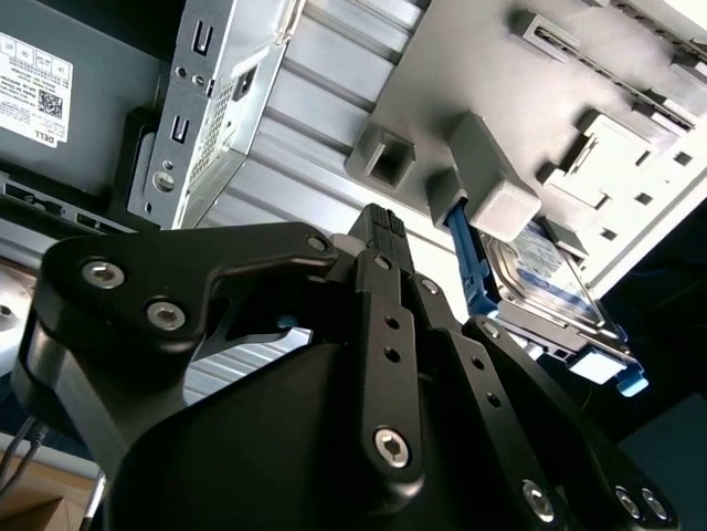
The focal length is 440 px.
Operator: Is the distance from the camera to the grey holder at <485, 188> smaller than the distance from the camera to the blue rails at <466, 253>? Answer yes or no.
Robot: yes
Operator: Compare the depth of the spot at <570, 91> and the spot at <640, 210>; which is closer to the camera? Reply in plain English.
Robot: The spot at <570, 91> is in front.
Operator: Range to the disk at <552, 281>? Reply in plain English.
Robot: Looks like 28.6 centimetres.
